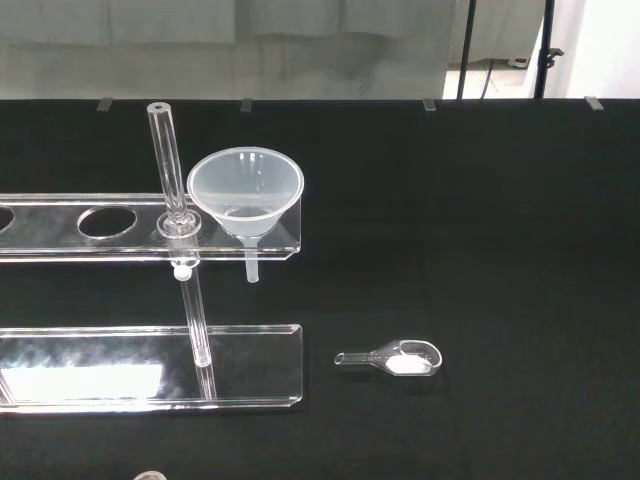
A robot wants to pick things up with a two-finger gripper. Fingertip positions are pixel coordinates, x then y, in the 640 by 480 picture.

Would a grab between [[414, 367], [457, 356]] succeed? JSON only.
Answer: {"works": false, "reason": "finger_hits_object"}

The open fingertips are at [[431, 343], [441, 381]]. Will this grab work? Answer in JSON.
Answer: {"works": true}

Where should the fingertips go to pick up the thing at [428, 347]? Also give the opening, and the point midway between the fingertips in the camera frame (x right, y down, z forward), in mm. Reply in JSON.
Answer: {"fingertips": [[432, 342], [436, 385]], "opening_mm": 54, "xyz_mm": [112, 123, 616]}

